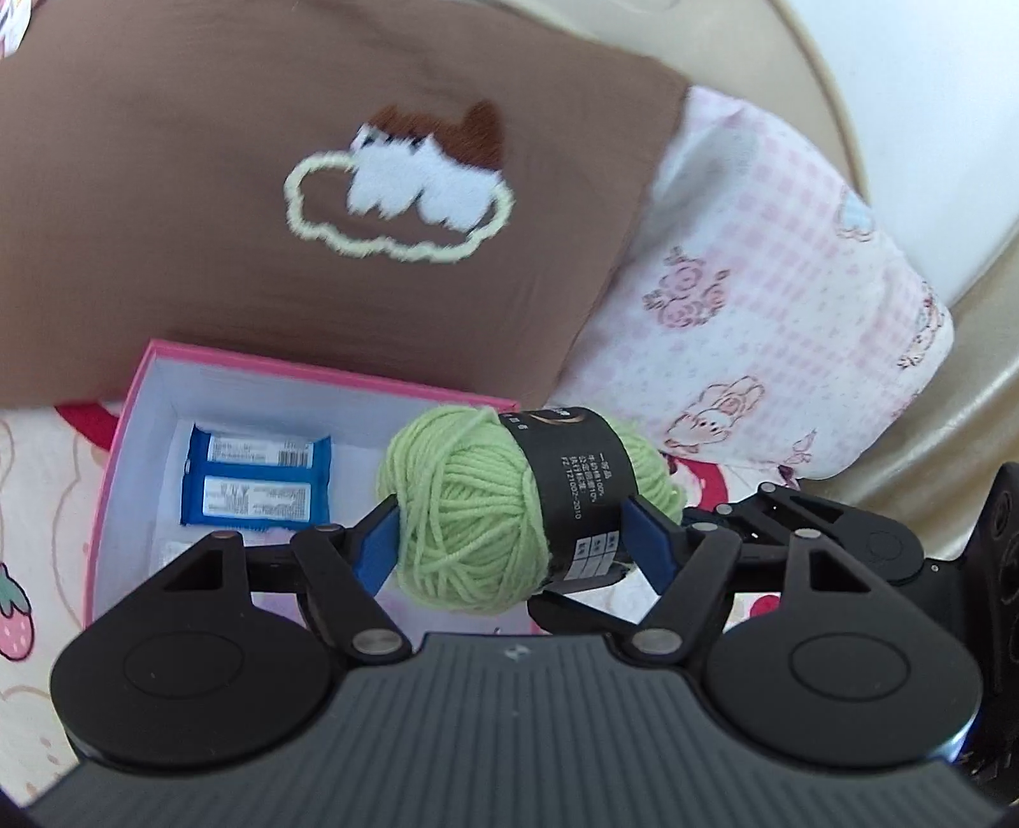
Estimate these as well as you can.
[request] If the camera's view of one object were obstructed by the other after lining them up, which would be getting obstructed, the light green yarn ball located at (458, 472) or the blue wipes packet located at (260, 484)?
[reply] The blue wipes packet.
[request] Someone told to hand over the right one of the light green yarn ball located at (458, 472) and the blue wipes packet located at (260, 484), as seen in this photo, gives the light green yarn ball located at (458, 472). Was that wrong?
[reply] No.
